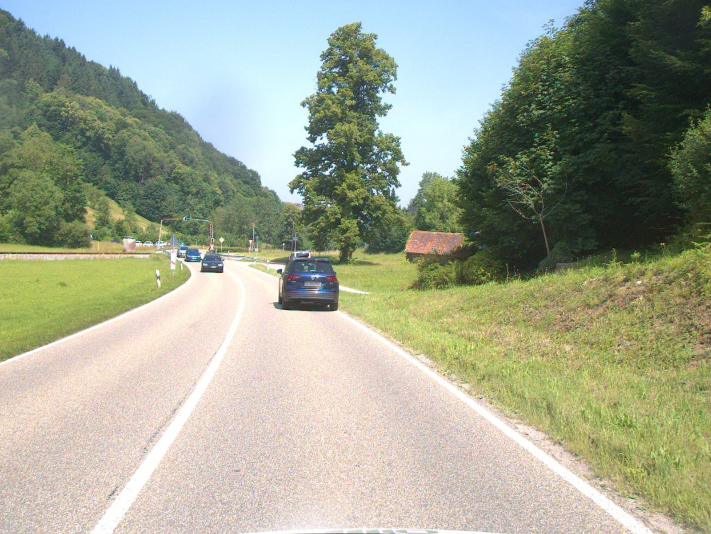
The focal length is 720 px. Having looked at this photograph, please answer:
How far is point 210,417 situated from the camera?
7050 millimetres

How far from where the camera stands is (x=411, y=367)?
1072 cm

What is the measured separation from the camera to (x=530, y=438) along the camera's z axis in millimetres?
6474

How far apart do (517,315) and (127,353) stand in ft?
23.6

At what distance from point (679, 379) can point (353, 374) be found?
4.13 meters

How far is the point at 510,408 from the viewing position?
7.95 m

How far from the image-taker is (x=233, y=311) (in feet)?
71.1

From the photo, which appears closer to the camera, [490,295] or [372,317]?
[490,295]

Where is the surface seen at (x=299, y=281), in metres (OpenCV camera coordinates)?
(-1.71, 0.41, 21.79)

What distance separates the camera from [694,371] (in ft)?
26.6

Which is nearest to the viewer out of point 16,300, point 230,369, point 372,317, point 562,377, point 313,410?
point 313,410

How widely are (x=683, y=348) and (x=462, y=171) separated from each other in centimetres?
2299

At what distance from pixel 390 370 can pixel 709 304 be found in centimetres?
448

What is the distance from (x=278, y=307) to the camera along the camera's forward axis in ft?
79.2

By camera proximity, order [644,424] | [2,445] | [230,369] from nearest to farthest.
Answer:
[2,445], [644,424], [230,369]

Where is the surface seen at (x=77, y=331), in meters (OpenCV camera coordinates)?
(-5.85, 1.28, 14.97)

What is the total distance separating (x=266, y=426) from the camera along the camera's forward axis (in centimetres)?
670

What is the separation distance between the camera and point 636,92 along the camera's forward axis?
22055mm

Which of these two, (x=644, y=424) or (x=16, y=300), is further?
(x=16, y=300)

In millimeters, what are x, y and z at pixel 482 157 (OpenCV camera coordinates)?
(5236, -4277, 29623)

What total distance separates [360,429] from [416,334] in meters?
7.88

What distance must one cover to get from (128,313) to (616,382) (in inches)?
585

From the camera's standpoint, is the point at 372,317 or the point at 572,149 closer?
the point at 372,317
